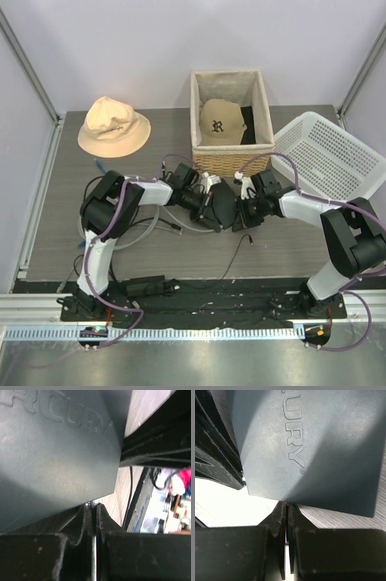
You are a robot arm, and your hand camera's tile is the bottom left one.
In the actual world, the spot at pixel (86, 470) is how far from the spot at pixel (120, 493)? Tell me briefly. Best guess: 13.6 centimetres.
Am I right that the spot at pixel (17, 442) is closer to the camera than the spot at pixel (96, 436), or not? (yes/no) yes
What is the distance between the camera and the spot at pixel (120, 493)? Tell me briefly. It's 23.3 centimetres away.
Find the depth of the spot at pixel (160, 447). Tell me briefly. It's roughly 11.5 centimetres from the lens.
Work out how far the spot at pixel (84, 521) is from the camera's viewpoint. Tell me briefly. It's 9.8 centimetres away.
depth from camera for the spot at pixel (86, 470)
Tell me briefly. The spot at pixel (86, 470) sits about 10.5 centimetres away.
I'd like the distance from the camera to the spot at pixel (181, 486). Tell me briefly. I'd say 73.8 centimetres.
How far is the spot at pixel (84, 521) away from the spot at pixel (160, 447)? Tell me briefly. About 7.4 centimetres.
